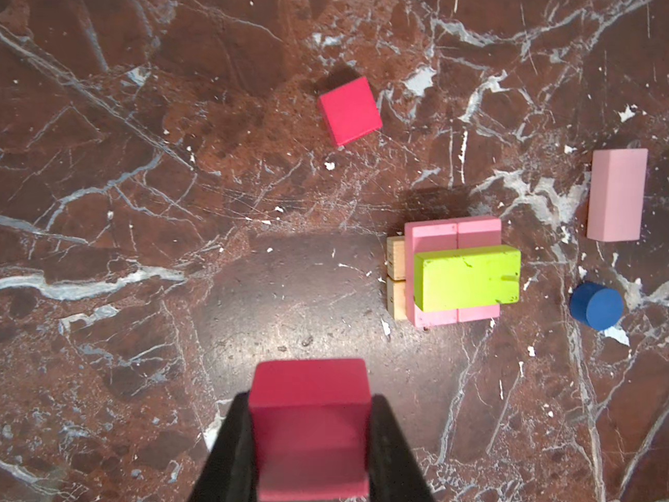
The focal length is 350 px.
If a robot sorting these two by position mixed up its rule and ordered them right-to-left instead of left-to-right, which comes first, the red cube at (347,104) or the pink bar at (616,165)? Answer: The pink bar.
If you stuck a marker halfway between the pink bar at (616,165) and the red cube at (347,104), which side of the marker would the pink bar at (616,165) be on, right or left? Answer: Right.
A scan reads the image's pixels row by row starting from the top. Which does it reach first, the red cube at (347,104) or the lime-green bar at (465,277)? Answer: The red cube.
With 12 o'clock as straight ahead, which is closer to the direction of the lime-green bar at (465,277) for a viewer at the camera looking where it looks: 9 o'clock or 3 o'clock? Answer: 3 o'clock.
If the lime-green bar at (465,277) were pushed directly away from the centre of the photo, which way would it move in the image, right or left? Answer: Right.
